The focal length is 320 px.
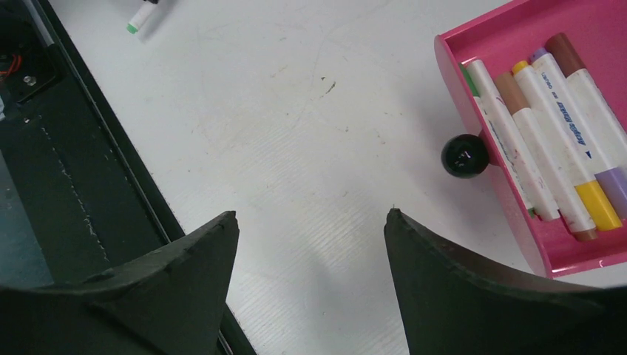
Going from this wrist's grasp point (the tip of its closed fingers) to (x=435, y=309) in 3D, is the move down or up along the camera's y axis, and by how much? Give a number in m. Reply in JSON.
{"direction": "down", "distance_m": 0.019}

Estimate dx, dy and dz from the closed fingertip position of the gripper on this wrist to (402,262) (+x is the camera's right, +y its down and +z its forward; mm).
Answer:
(35, 14, -29)

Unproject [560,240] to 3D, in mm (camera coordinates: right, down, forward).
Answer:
(158, 39, 203)

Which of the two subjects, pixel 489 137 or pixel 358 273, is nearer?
pixel 489 137

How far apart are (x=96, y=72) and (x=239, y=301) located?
35.9cm

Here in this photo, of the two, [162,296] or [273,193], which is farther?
[273,193]

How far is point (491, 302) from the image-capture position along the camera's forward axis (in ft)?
0.20

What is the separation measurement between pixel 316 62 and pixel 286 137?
0.331 ft

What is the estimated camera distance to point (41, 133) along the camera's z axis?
0.41 metres

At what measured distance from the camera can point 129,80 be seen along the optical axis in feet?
1.36

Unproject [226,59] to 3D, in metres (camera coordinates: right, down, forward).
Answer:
(-0.111, -0.152, 0.402)

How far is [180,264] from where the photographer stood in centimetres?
8.5

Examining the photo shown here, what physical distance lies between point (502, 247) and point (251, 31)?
37.9 centimetres

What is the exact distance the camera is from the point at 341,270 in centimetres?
32.2

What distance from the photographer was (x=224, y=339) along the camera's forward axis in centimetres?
32.4

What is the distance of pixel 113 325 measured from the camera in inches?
2.24

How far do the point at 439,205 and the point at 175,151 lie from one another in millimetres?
305

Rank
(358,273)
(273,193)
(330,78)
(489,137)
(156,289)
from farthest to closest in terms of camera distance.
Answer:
(330,78) > (273,193) > (358,273) > (489,137) > (156,289)

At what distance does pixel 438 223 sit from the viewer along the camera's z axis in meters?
0.32

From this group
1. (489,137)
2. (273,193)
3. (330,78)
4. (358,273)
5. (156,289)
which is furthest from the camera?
(330,78)

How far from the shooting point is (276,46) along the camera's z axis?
0.40m

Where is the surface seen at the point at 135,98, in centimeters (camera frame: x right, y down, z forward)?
(-22.9, -10.5, 40.7)

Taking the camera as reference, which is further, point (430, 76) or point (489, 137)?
point (430, 76)

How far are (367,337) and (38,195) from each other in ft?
1.39

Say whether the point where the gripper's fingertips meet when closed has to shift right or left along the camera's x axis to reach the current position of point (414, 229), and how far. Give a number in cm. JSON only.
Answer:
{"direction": "right", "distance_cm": 3.7}

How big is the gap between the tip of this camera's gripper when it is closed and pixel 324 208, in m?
0.19

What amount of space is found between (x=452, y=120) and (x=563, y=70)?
0.423 ft
